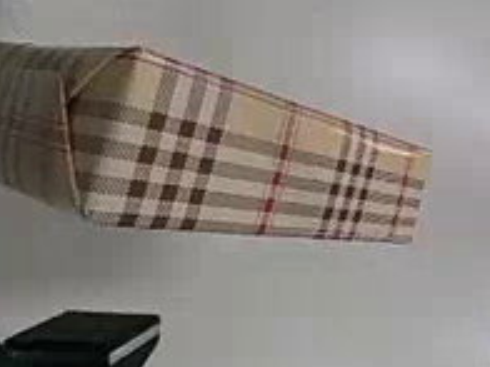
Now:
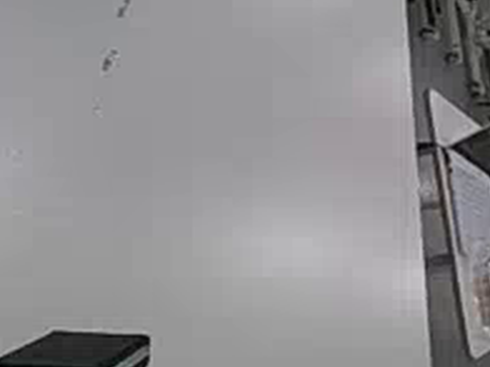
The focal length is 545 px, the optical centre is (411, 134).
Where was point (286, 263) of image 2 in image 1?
[383, 65]
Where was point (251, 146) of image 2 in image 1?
out of view
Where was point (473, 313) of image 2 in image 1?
out of view
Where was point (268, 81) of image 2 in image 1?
out of view
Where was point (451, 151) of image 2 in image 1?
out of view
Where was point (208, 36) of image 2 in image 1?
out of view
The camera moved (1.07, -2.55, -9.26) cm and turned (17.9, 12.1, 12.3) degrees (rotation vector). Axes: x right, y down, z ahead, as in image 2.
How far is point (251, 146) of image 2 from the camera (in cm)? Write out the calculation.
In image 1: out of view, so can't triangulate
Estimated depth ≈ 39.5 cm
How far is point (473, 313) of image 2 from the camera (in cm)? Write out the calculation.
In image 1: out of view, so can't triangulate
Estimated depth ≈ 116.6 cm
